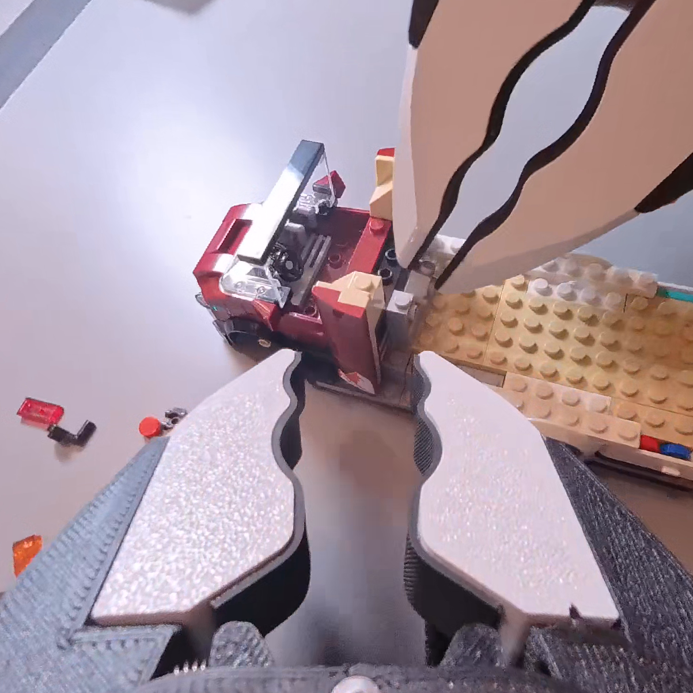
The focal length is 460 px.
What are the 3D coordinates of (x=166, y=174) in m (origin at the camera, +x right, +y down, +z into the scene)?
(-0.092, -0.087, 0.253)

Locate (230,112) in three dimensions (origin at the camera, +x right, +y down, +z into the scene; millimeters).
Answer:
(-63, -127, 272)

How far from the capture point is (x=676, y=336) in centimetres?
14.8

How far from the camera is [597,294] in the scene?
0.16 m

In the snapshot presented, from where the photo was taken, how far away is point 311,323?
15.0 cm

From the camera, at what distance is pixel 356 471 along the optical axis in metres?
0.16

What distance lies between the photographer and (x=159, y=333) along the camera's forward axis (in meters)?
0.20

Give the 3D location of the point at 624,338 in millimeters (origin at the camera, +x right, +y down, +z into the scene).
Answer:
(92, -2, 150)

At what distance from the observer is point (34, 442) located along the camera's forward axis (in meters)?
0.18

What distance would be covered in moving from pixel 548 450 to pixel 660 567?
0.090ft

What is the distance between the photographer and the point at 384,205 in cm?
15.6

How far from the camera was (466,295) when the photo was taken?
0.545ft

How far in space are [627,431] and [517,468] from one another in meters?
0.07

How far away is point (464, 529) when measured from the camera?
0.235 feet

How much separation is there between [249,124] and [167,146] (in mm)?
45
